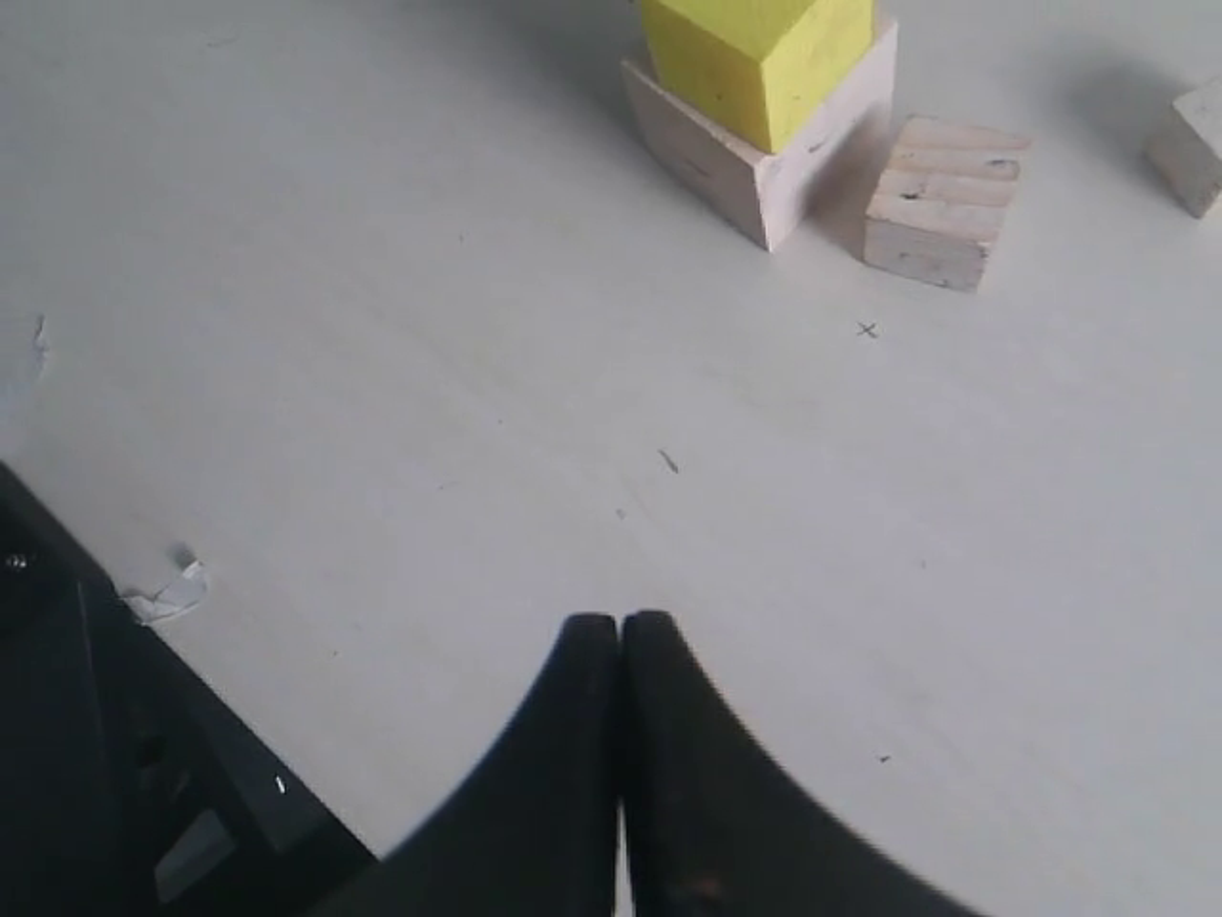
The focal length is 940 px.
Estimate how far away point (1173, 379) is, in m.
0.388
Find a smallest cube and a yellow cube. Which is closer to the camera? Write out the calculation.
Smallest cube: pixel (948, 186), depth ≈ 37.9 cm
Yellow cube: pixel (757, 65), depth ≈ 32.8 cm
Comparison: 32.8 < 37.9
Closer: yellow cube
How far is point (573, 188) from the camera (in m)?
0.481
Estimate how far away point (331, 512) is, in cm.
47.1
